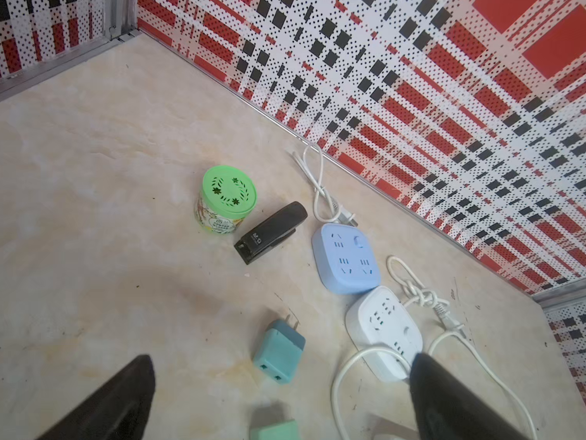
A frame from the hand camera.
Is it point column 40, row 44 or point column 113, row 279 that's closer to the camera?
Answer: Point column 113, row 279
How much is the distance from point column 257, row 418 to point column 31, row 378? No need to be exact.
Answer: 19 cm
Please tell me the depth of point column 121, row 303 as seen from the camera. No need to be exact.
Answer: 24 cm
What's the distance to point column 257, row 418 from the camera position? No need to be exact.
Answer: 25 cm
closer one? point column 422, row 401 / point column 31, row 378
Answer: Point column 422, row 401
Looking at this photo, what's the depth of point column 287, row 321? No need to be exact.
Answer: 32 cm
